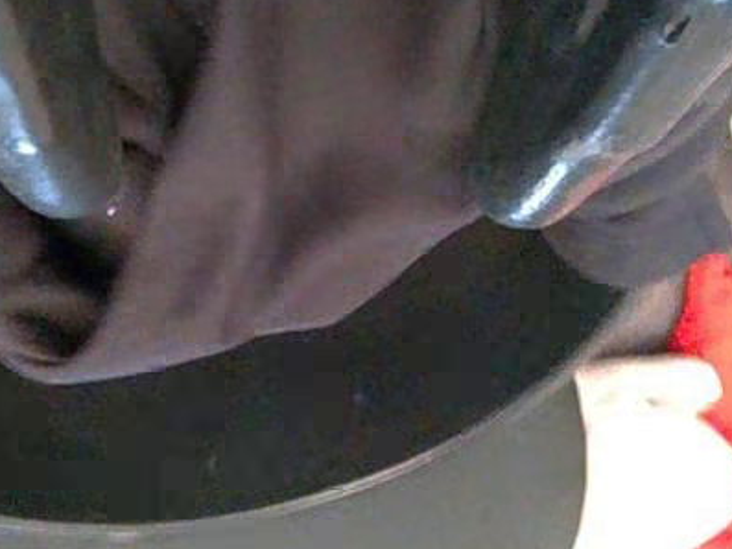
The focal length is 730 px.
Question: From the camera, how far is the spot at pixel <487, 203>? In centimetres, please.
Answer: The camera is 10.7 cm from the spot at pixel <487, 203>.

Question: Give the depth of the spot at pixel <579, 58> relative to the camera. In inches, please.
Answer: The spot at pixel <579, 58> sits about 2.9 in away.

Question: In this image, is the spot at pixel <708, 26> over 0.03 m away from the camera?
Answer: Yes

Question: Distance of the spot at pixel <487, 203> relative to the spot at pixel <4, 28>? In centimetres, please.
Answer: Just about 7.0 cm.

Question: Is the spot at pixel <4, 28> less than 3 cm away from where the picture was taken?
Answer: No

